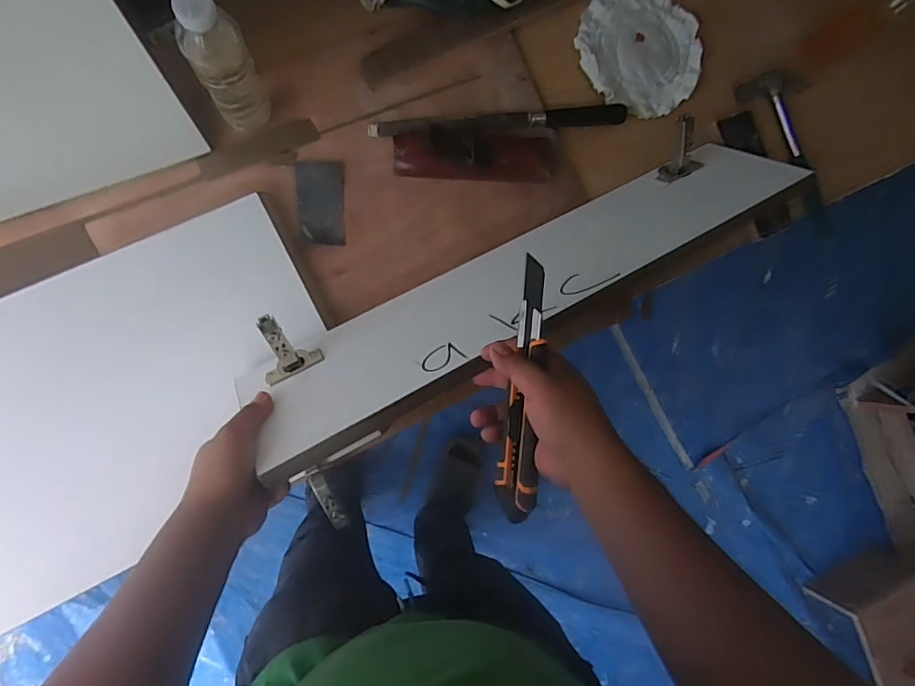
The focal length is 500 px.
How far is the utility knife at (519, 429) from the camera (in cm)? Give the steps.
Opposite edges: (527, 253), (515, 524)
True size across the view ~ 23.6 cm
Size in pixels = sqrt((527 - 515)**2 + (524 - 253)**2) = 271 px
Distance from the camera = focal length * true size / size in pixels = 500 * 23.6 / 271 = 43.5 cm
